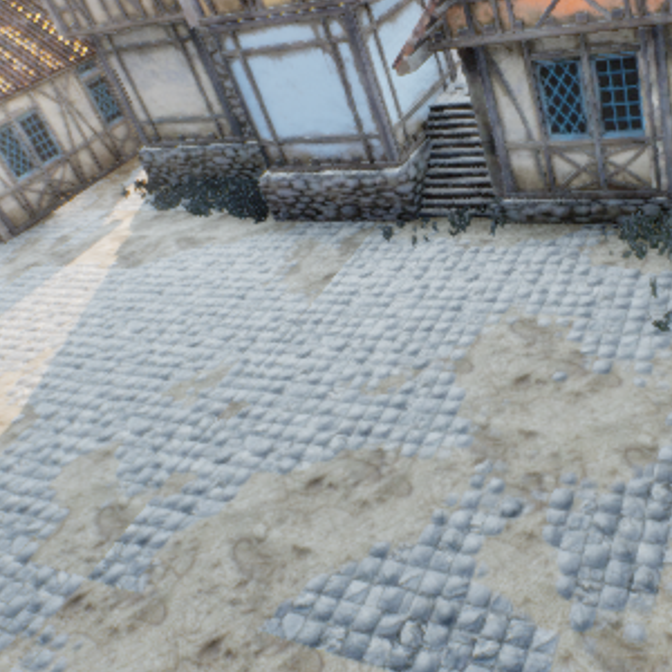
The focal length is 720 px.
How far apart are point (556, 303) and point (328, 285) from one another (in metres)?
4.13

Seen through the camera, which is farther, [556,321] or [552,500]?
[556,321]

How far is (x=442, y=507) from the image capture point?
26.5 feet

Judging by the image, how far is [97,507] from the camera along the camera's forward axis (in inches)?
400

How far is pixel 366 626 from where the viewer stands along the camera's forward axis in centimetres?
738

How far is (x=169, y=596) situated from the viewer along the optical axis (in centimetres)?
859

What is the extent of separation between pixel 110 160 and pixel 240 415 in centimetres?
1290

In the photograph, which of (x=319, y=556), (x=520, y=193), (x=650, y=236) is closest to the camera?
(x=319, y=556)

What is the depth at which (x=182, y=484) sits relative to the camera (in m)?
9.89

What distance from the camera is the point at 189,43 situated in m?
15.5

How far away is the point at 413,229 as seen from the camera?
12798mm

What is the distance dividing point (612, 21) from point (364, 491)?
6.70 meters

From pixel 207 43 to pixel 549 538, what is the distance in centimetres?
1247

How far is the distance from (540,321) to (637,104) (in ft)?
11.6

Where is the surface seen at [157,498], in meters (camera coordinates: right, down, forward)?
(-2.09, 1.94, 9.87)

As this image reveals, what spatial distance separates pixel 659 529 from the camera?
6.85 meters

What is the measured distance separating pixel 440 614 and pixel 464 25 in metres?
7.56

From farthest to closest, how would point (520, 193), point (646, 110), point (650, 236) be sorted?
point (520, 193), point (650, 236), point (646, 110)

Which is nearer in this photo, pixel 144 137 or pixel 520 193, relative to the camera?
pixel 520 193

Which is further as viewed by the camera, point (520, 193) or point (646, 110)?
point (520, 193)

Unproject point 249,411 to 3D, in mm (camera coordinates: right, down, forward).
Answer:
(-1084, 967, 10577)

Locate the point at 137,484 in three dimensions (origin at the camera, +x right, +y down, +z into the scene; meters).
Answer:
(-2.42, 1.83, 10.21)

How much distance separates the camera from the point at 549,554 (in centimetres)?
714
